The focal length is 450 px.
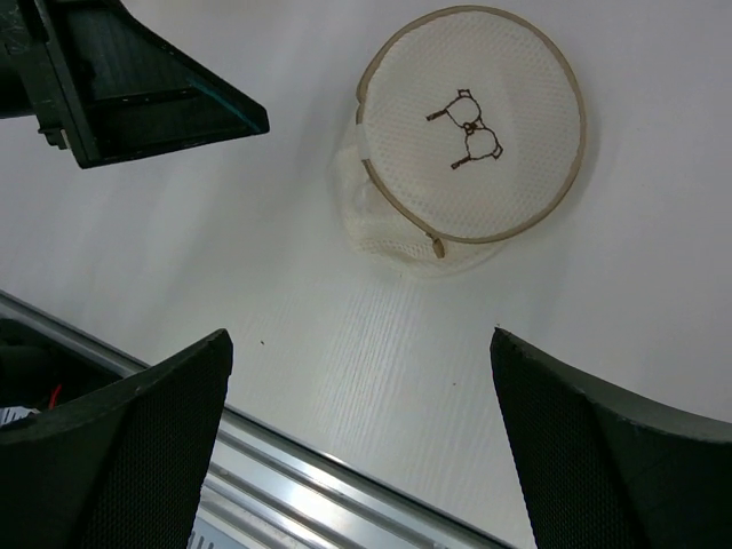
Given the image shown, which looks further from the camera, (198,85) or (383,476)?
(383,476)

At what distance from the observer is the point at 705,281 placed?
0.301 meters

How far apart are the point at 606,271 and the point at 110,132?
1.054ft

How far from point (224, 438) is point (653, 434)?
401mm

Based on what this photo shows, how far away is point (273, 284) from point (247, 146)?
0.146 metres

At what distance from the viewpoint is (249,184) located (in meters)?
0.441

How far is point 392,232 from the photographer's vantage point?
0.343 metres

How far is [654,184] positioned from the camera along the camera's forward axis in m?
0.321

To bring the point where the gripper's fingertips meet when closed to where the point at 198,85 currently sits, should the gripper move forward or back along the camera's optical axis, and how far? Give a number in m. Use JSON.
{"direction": "forward", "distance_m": 0.054}

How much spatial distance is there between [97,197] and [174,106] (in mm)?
380

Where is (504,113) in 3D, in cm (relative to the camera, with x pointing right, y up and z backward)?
(9.9, 11.3, -31.2)

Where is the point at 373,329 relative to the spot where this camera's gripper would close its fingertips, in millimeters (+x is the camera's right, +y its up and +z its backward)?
(10, -25, -227)

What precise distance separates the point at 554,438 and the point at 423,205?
22.8 cm

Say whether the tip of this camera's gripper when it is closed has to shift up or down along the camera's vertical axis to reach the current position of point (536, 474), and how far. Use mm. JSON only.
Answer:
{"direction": "down", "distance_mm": 28}

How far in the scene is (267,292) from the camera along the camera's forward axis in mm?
416

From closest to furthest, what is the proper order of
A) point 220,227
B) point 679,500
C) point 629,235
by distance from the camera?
point 679,500
point 629,235
point 220,227

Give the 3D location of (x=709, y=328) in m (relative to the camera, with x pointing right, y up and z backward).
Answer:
(0.232, -0.036, -0.296)

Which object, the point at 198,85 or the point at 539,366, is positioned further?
the point at 198,85

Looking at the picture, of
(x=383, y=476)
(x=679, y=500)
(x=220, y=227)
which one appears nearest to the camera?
(x=679, y=500)

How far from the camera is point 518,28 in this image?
305 millimetres

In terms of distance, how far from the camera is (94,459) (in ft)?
0.243

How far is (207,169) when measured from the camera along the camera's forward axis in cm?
46.3

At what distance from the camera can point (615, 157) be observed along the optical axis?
33.2 cm

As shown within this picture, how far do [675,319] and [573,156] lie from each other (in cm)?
13.2

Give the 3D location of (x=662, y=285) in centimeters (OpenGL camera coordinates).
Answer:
(20.9, -0.7, -30.9)

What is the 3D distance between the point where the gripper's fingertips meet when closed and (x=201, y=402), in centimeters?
5.2
